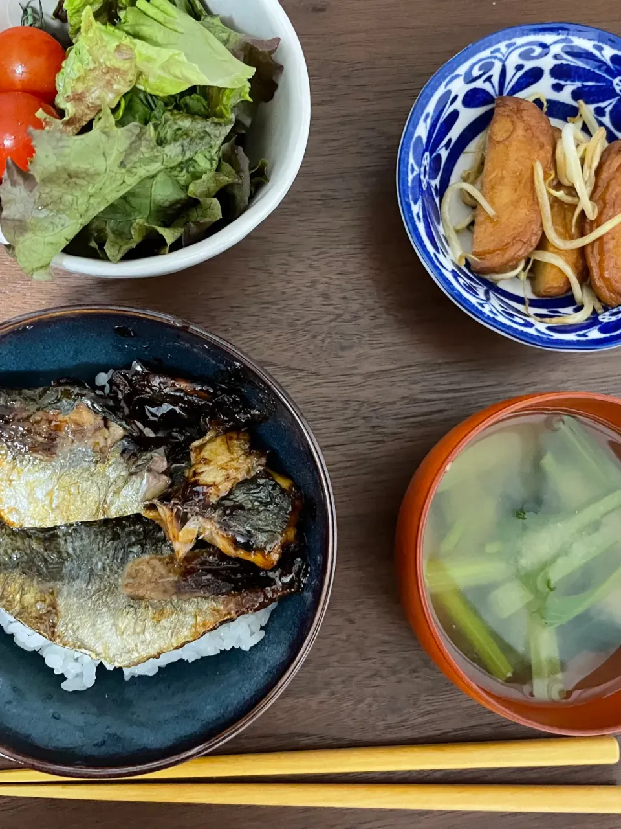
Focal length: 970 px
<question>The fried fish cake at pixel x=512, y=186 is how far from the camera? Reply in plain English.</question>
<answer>From the viewpoint of this photo, the fried fish cake at pixel x=512, y=186 is 32 centimetres away.</answer>
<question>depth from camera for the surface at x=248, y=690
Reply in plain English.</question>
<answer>From the viewpoint of this photo, the surface at x=248, y=690 is 29 centimetres away.</answer>
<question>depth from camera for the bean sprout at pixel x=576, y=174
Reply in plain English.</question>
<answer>From where the picture was taken, the bean sprout at pixel x=576, y=174 is about 32 centimetres away.</answer>
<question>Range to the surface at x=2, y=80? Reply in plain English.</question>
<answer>The picture puts the surface at x=2, y=80 at a depth of 29 centimetres.</answer>
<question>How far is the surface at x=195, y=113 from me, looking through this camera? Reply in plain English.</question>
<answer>Looking through the camera, the surface at x=195, y=113 is about 29 centimetres away.</answer>
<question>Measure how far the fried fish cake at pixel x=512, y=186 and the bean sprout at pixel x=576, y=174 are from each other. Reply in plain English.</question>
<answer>The distance from the fried fish cake at pixel x=512, y=186 to the bean sprout at pixel x=576, y=174 is 2 centimetres.</answer>
